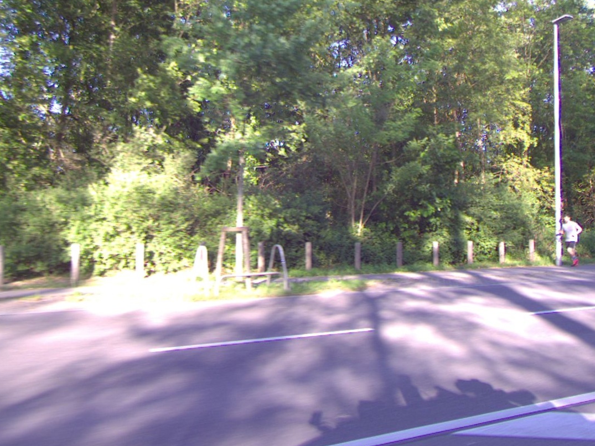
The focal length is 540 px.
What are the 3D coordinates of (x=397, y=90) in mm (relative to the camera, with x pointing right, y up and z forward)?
(3049, 3934, 17011)

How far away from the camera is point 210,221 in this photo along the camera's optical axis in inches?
636

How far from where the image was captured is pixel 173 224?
1443 cm

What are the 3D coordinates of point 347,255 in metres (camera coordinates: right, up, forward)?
(1.58, -1.00, 17.59)

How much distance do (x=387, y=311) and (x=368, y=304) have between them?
1.71 ft

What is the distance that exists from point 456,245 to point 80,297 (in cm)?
1356

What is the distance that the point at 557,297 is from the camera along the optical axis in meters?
10.6

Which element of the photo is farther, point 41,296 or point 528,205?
point 528,205

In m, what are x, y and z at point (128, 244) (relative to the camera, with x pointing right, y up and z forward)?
(-4.33, -0.53, 13.65)

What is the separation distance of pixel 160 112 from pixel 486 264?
12020 millimetres

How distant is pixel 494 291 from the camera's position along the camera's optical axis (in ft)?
36.5

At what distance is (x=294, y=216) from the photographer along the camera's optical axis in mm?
15940

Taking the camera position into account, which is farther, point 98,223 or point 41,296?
point 98,223

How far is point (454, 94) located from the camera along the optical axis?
25.4 metres

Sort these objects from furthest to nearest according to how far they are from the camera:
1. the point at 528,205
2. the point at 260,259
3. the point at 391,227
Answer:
the point at 528,205 → the point at 391,227 → the point at 260,259

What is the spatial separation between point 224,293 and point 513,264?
39.7ft

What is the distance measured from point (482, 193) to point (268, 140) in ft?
41.2

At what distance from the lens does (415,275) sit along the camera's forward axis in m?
14.3

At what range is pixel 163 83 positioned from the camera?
56.2 feet

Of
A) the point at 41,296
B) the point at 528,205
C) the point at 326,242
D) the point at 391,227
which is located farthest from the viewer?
the point at 528,205

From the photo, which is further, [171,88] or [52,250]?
[171,88]

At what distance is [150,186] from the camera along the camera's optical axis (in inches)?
582

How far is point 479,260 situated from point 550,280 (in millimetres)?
5771
